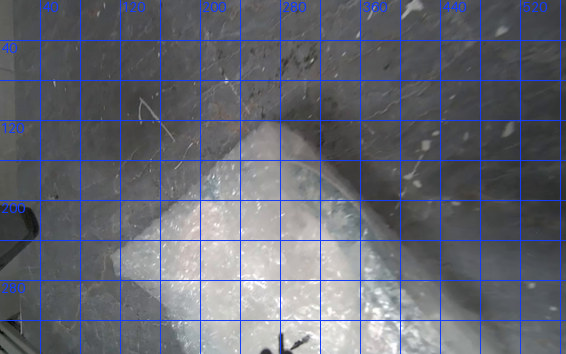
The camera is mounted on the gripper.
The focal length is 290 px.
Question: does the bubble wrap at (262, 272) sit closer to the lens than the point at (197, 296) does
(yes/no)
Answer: yes

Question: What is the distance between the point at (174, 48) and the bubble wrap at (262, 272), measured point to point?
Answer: 8.3 in

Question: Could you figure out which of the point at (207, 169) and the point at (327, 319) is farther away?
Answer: the point at (207, 169)

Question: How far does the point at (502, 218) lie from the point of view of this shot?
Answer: 5.7 in

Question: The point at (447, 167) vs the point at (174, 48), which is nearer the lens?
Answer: the point at (447, 167)

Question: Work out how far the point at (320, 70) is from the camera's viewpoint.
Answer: 7.9 in

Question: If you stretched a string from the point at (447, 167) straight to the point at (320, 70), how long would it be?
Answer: 3.8 in

